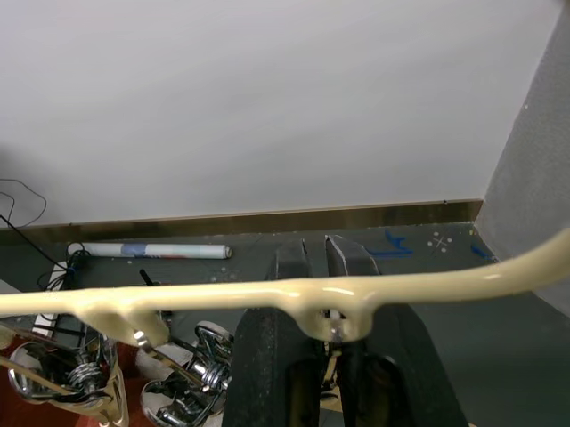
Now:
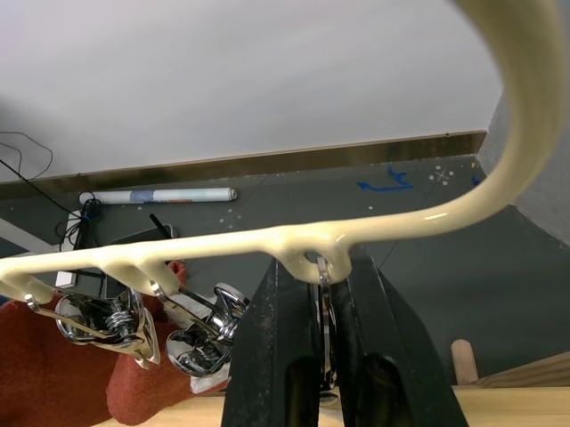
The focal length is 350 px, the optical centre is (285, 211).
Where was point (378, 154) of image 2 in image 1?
[376, 218]
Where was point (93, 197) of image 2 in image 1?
[82, 248]
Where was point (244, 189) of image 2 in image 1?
[239, 247]
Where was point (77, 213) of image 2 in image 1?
[63, 265]
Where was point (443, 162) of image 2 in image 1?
[440, 228]
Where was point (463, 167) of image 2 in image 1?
[461, 234]
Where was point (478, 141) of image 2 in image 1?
[475, 209]
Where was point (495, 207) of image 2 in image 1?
moved
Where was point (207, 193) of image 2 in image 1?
[200, 250]
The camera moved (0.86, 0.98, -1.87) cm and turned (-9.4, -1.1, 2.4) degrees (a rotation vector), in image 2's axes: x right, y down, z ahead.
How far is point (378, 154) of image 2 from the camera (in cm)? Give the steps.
In image 1: (376, 218)
Lens distortion: small
With the camera's turn undone = (376, 218) rotated by (9.4, 1.1, -2.4) degrees = (383, 156)
Shift in x = 383 - 378 = 5 px, too small to triangulate
Depth: about 100.8 cm
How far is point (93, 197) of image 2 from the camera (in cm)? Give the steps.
In image 1: (82, 248)
Lens distortion: small
With the camera's turn undone = (82, 248) rotated by (9.4, 1.1, -2.4) degrees = (93, 199)
Shift in y = 199 - 197 = 2 px, too small to triangulate
Depth: about 119.1 cm
